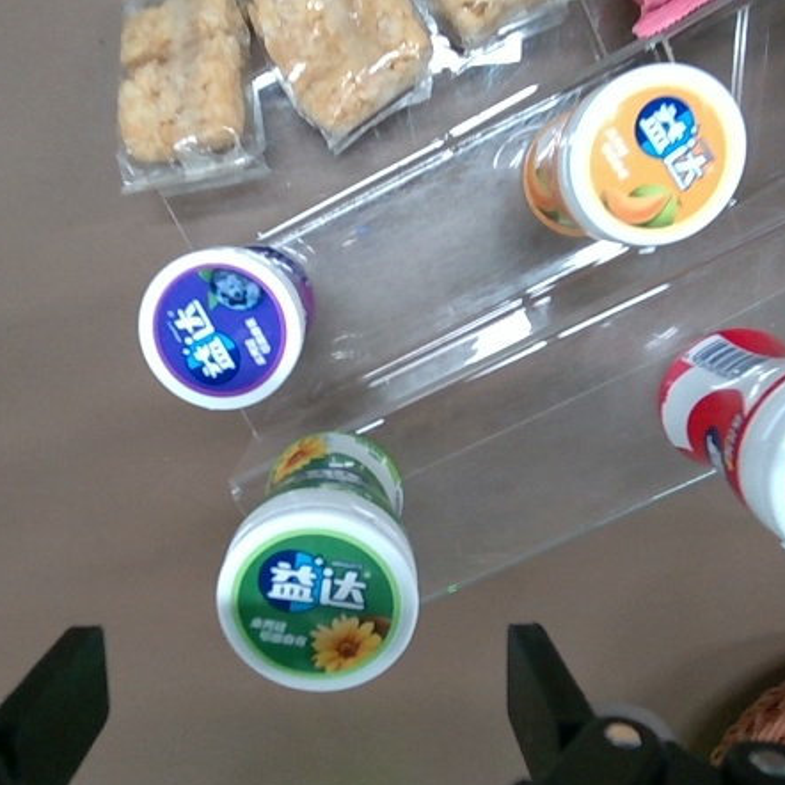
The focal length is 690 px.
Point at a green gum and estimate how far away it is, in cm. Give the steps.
Location: (315, 588)
Edges: (224, 561), (414, 561)
Size in the image = 414 − 224 = 190 px
Real size ≈ 5.0 cm
Distance from the camera = focal length × real size / size in the image = 690 × 5.0 / 190 = 18.2 cm
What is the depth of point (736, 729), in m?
0.440
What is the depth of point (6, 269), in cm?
40.1
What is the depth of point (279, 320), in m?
0.228
